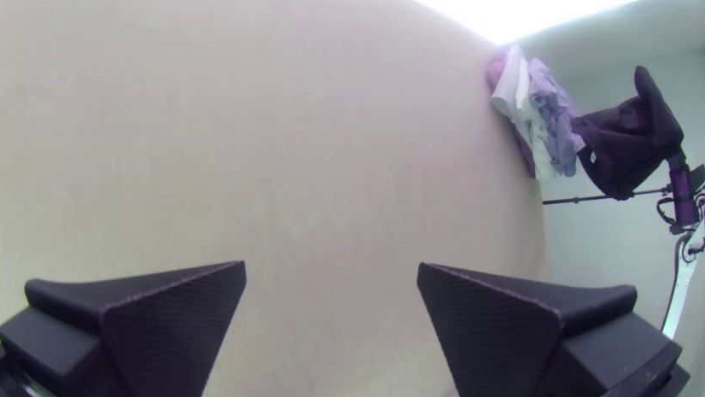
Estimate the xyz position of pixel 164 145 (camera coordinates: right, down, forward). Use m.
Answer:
(-0.159, -0.045, 0.211)

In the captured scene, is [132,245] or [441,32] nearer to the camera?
[132,245]

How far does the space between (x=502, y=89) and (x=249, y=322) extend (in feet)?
2.022

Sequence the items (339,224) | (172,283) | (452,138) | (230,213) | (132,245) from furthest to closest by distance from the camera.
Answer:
(452,138) → (339,224) → (230,213) → (132,245) → (172,283)

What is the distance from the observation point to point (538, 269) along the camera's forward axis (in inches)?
26.96

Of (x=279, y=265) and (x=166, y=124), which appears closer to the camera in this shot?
(x=166, y=124)

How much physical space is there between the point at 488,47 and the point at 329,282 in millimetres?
691

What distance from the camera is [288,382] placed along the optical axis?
0.257 meters

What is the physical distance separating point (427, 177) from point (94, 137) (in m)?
0.396

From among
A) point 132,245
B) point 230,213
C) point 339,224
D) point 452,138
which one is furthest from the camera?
point 452,138

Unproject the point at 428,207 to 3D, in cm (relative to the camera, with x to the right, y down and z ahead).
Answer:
(10.6, 1.2, 40.1)

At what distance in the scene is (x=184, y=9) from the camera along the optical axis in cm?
22.0

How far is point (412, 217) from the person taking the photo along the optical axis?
37.9cm

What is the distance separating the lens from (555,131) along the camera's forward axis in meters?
0.533

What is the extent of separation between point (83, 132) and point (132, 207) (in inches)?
3.26

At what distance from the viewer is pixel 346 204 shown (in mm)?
319

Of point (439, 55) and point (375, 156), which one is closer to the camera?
point (375, 156)

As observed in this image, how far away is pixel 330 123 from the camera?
0.315 m

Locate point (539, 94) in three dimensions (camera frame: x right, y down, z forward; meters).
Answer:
(0.394, -0.213, 0.495)

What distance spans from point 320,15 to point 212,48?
6.02 inches

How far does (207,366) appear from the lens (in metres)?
0.073

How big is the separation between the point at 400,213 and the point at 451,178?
0.132 metres

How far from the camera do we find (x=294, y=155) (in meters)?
0.285
